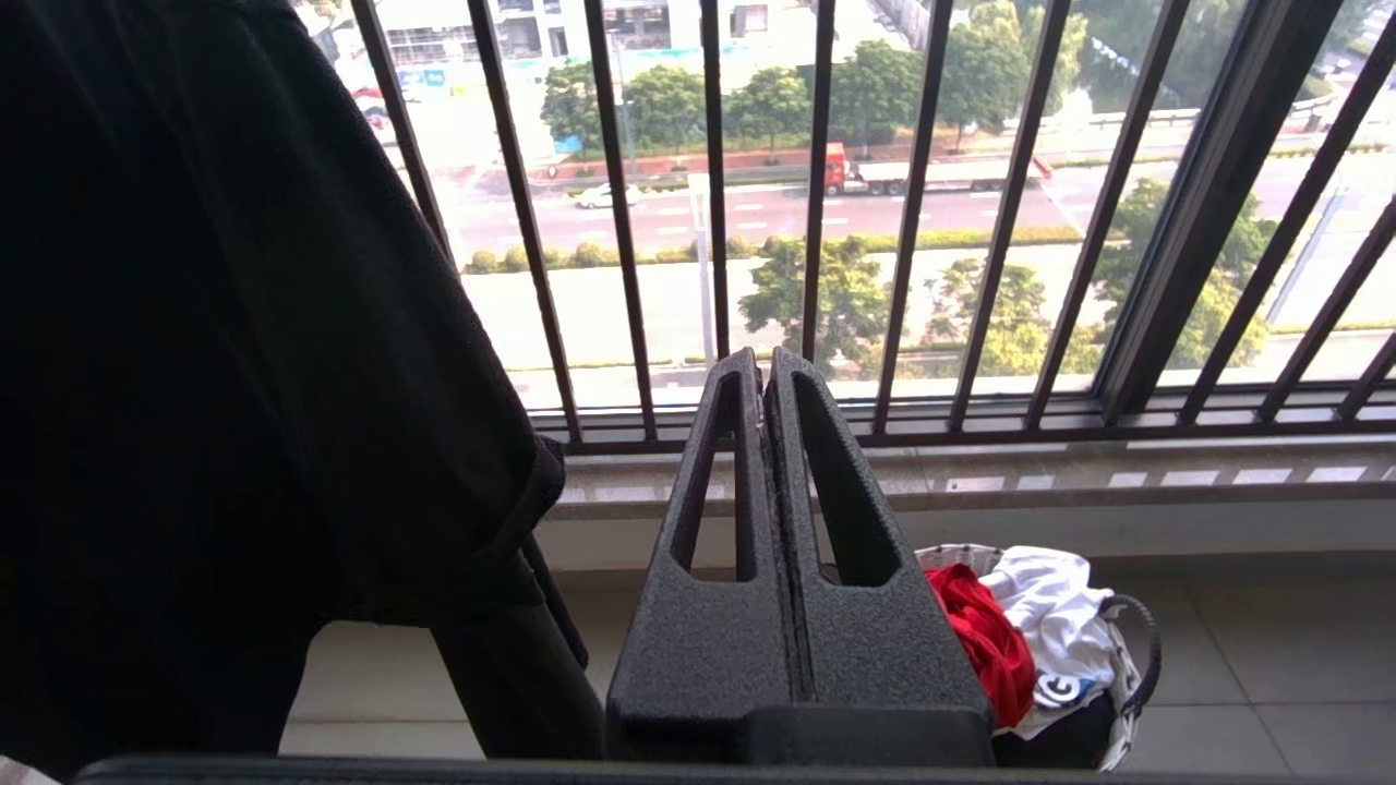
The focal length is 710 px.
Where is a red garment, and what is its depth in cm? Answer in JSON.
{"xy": [996, 647], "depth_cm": 80.8}
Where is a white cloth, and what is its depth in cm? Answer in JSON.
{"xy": [1039, 576], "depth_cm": 91.4}
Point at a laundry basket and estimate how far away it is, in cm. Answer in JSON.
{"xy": [1131, 688], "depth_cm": 81.7}
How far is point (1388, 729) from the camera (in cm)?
107.8
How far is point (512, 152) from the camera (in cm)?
85.3
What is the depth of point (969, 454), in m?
1.183
